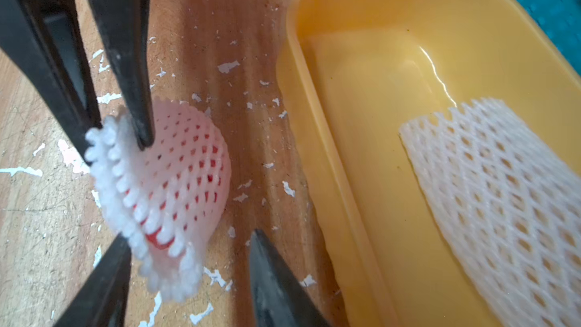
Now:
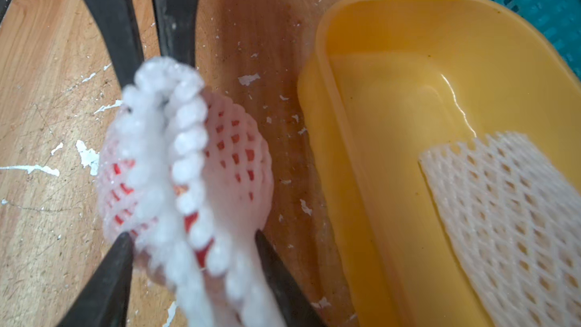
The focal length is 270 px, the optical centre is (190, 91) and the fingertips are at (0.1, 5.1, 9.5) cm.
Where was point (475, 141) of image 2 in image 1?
[452, 111]
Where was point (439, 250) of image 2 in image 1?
[421, 221]
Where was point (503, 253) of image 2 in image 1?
[482, 218]
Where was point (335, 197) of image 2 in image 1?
[314, 178]
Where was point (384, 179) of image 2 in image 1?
[365, 156]
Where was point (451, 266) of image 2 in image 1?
[435, 236]
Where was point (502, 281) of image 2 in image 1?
[481, 245]
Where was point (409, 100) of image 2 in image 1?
[388, 74]
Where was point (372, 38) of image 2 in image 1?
[346, 16]
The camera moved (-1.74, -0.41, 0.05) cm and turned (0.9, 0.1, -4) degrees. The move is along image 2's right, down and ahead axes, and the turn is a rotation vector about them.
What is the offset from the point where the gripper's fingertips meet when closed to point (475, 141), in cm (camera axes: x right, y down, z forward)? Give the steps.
In image 1: (452, 111)
Lens distortion: small
Without the rotation = (452, 111) rotated by (-0.9, -0.1, 4) degrees = (449, 133)
Shift in x = 449 - 475 = -26 px
Pixels from centre = 449 - 190 = 259 px
Depth = (focal length × move right - pixels from centre × move ahead) / shift = (270 × (-1.74) - 259 × 0.05) / (-26) = (-469.8 - 12.95) / (-26) = -482.75 / (-26) = 18.6 cm
Right of the camera ≈ 19.7 cm
Down from the camera ≈ 3.3 cm
From the fingertips = (right, down, depth) - fingertips = (19.7, 3.3, 18.6) - (0.1, 5.1, 9.5) = (19.6, -1.8, 9.1) cm
Between the fingers? no
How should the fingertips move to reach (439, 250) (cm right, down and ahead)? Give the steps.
In image 1: (421, 221)
Lens distortion: small
Without the rotation = (421, 221) rotated by (-0.9, -0.1, 4) degrees = (412, 242)
Shift in x = 412 - 439 = -27 px
Pixels from centre = 412 - 190 = 222 px
Depth = (focal length × move right - pixels from centre × move ahead) / shift = (270 × (-1.74) - 222 × 0.05) / (-27) = (-469.8 - 11.1) / (-27) = -480.9 / (-27) = 17.8 cm
Right of the camera ≈ 16.5 cm
Down from the camera ≈ 9.8 cm
From the fingertips = (right, down, depth) - fingertips = (16.5, 9.8, 17.8) - (0.1, 5.1, 9.5) = (16.4, 4.7, 8.3) cm
Between the fingers? no
